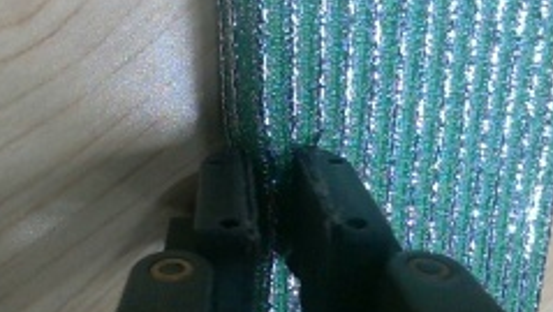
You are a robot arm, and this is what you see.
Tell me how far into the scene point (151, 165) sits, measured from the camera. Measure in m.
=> approximately 0.103 m
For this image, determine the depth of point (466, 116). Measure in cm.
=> approximately 11.1 cm
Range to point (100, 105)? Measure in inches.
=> approximately 3.8 in
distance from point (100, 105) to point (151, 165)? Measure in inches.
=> approximately 0.6 in
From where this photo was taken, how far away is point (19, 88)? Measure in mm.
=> approximately 88 mm
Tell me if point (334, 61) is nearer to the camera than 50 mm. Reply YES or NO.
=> NO
